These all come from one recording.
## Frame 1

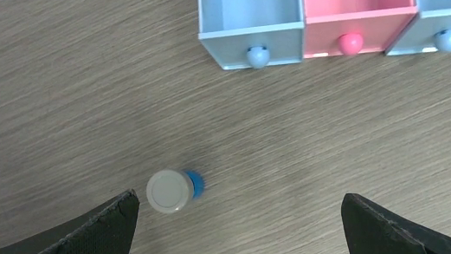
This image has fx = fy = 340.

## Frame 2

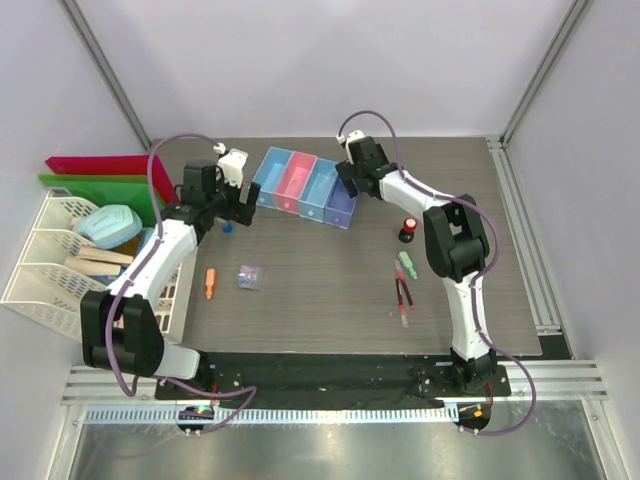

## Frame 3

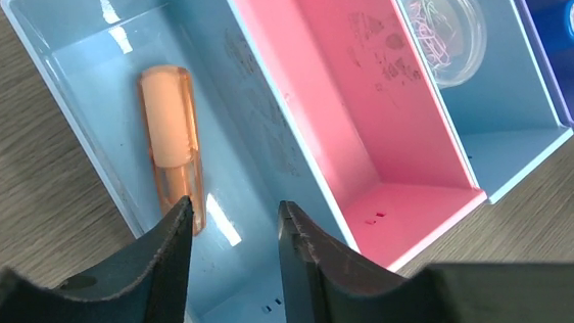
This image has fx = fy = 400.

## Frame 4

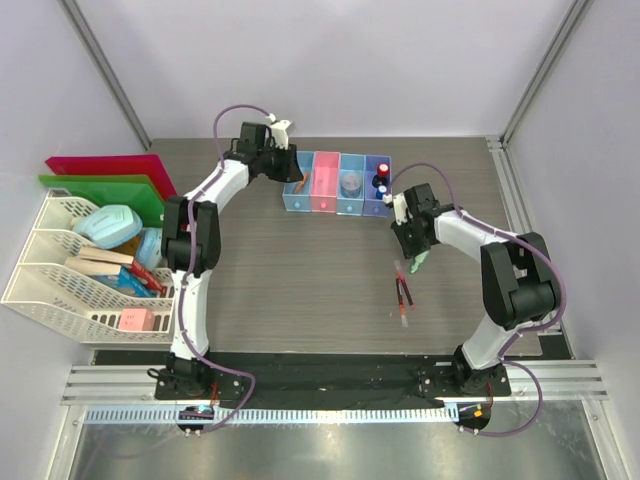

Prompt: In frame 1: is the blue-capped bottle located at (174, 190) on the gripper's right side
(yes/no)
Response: no

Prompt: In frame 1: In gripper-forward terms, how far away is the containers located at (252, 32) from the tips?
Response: 5.2 in

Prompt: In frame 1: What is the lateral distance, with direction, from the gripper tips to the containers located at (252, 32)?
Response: 0.2 in right

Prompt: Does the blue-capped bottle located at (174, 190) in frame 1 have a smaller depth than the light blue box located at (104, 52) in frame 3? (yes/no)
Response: no

